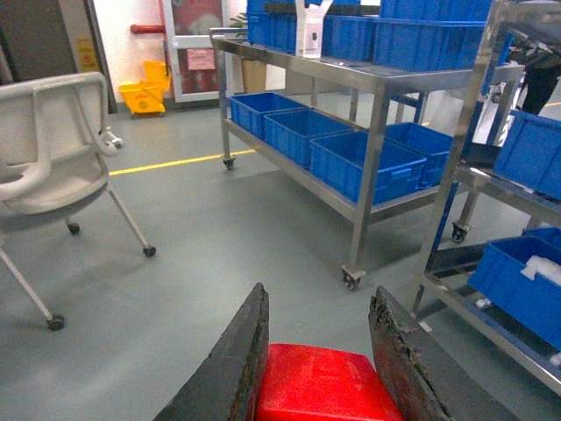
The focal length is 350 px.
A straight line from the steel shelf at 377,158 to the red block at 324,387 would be 1.2 metres long.
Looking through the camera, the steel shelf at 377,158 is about 1.2 metres away.
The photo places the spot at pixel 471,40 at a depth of 1.3 metres.
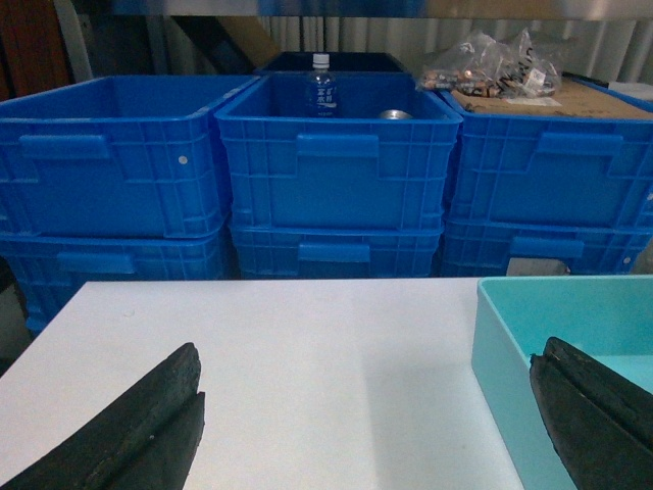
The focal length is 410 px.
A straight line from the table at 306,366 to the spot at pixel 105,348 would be 0.2 metres long.
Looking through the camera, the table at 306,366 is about 0.4 metres away.
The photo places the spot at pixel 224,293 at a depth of 0.5 metres.
